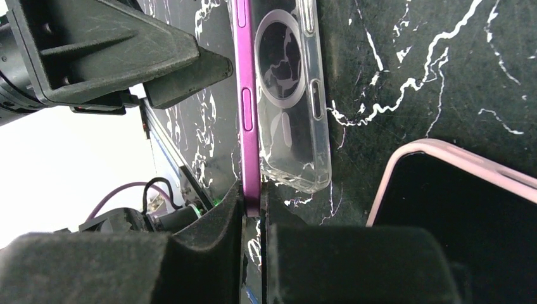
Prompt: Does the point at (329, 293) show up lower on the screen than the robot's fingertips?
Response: yes

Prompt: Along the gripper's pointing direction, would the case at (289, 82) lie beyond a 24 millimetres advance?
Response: yes

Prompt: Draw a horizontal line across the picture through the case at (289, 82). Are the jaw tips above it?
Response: no

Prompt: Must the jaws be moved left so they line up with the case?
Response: no

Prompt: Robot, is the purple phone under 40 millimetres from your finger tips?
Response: no

